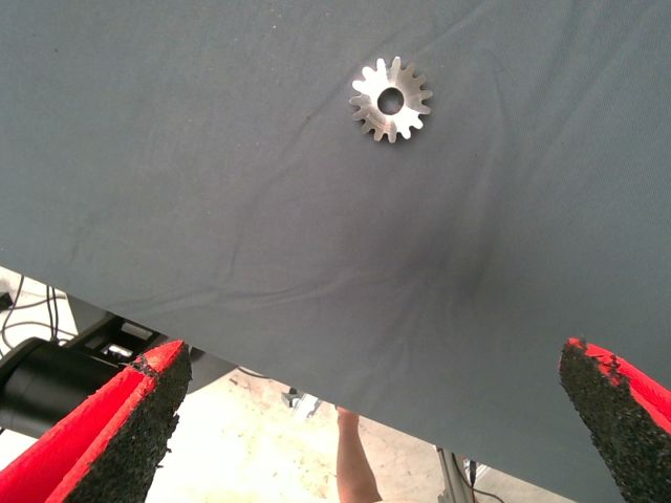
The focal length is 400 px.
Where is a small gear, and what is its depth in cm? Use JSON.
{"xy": [385, 81], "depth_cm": 26.4}
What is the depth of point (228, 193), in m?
0.306
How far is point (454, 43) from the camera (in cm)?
26.1
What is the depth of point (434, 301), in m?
0.342
